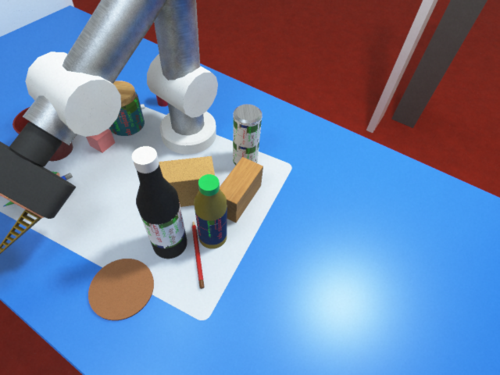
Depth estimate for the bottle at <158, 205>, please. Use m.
0.470

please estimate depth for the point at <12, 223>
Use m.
0.614

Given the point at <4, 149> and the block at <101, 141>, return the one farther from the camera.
block at <101, 141>

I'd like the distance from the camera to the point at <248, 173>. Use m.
0.629

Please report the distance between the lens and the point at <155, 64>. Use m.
0.630

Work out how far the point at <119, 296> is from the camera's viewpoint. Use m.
0.541

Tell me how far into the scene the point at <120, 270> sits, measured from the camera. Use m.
0.567

